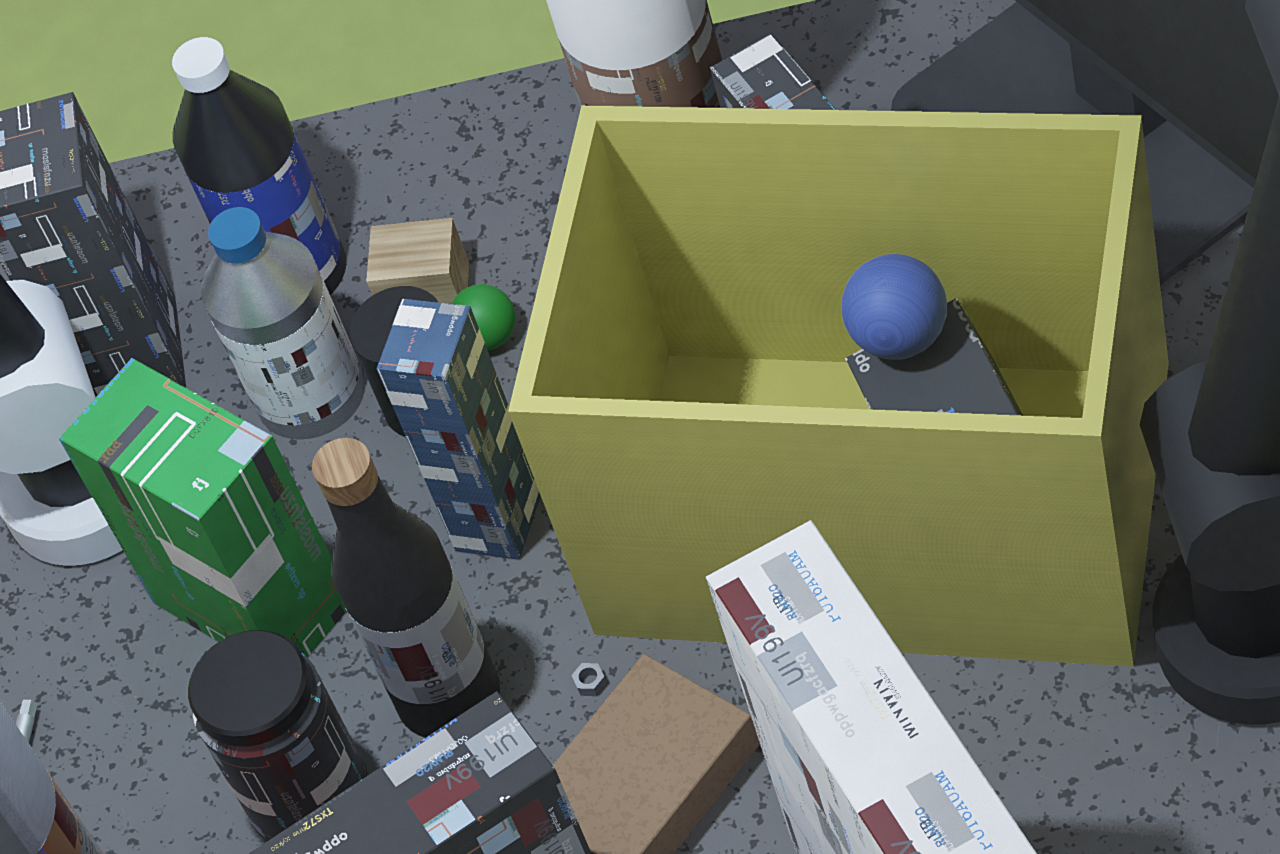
which one is more distant point (720,9) or the box seen at (83,241) -> point (720,9)
Estimate the camera's range to point (1156,798). [m] Digits only. -> 1.79
From this vantage point, how far off is the bottle seen at (249,155)? [m] Digits only. -> 1.97
Tell me the distance between the camera and the ball seen at (894,306). [m] Digits only. -> 1.82
Find the distance between point (1019,156) and the camera. [m] Digits only. -> 1.80
What's the camera depth reading for point (912,626)? [m] Digits only. -> 1.85
Can you measure the bottle seen at (249,155) to the box seen at (83,241)? [m] Digits only. -> 0.11
How far apart, point to point, are point (720,9) and the ball seen at (894,306)? [m] Digits only. -> 1.52
